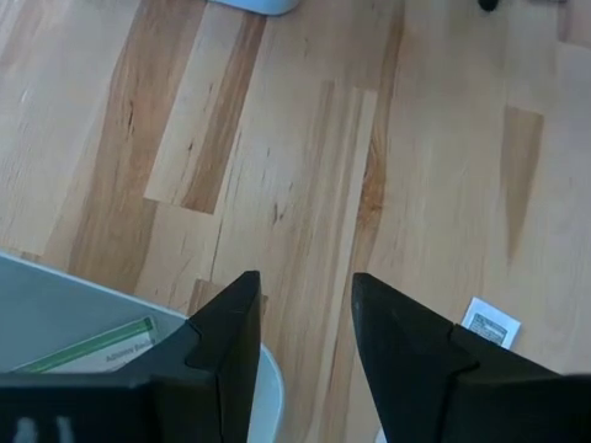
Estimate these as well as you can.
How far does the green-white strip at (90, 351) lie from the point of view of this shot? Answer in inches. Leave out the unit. 8.2
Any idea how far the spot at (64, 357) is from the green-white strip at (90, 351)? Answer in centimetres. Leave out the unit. 1.4
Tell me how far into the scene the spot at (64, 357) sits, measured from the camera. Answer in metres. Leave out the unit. 0.206
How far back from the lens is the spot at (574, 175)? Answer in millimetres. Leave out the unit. 289
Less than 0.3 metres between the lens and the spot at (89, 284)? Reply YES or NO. YES
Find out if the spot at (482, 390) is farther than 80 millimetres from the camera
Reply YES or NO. NO
